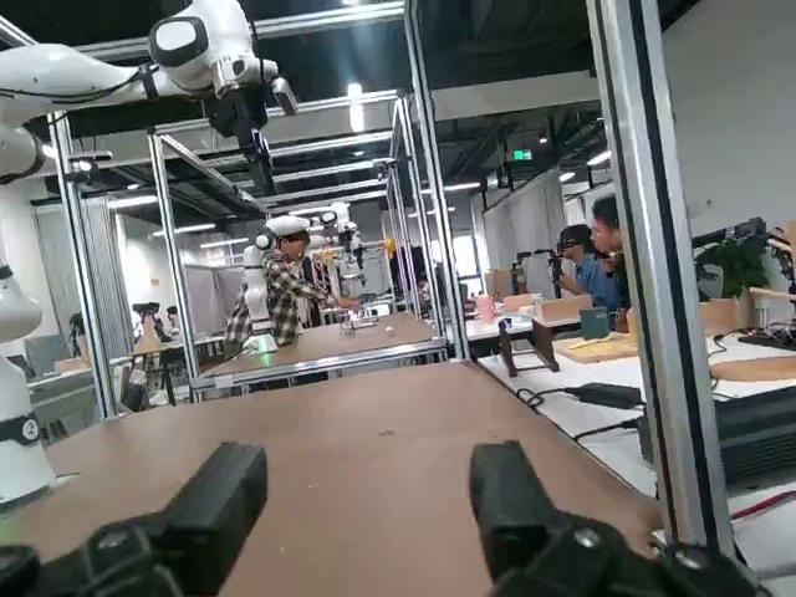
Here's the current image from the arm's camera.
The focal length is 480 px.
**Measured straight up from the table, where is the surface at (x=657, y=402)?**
Its height is 0.144 metres.

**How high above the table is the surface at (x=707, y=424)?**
Its height is 0.126 metres.

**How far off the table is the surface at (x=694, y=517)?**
It's 0.048 metres up.

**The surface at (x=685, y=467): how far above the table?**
It's 0.092 metres up.

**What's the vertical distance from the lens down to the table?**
The camera is at 0.281 metres.

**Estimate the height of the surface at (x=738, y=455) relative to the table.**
Its height is 0.035 metres.

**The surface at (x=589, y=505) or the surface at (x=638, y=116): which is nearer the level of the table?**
The surface at (x=589, y=505) is lower.

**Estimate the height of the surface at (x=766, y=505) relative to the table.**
Its height is 0.000 metres.

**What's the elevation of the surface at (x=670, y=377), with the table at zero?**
Its height is 0.170 metres.

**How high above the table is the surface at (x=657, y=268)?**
It's 0.260 metres up.

